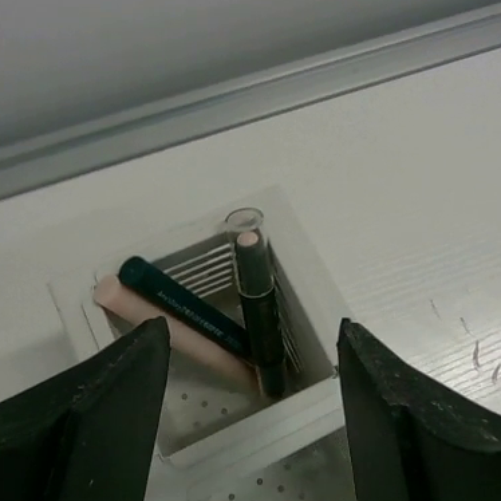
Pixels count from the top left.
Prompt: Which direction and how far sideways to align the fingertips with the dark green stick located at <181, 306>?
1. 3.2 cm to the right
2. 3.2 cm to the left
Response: 2

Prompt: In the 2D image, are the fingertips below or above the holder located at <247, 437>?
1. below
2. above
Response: 2

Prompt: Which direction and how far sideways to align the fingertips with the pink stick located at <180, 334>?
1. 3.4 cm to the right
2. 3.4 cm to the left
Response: 2

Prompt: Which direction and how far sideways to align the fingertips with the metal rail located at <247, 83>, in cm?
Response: 1.5 cm to the left

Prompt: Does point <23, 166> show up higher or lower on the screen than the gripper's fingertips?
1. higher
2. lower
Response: 1

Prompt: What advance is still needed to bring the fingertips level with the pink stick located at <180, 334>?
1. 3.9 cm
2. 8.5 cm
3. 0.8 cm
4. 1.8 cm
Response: 1

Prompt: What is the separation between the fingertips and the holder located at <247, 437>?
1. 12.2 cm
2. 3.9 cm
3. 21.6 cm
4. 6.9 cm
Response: 4

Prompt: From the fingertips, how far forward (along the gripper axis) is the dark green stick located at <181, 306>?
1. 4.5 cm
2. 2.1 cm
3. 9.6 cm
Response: 1

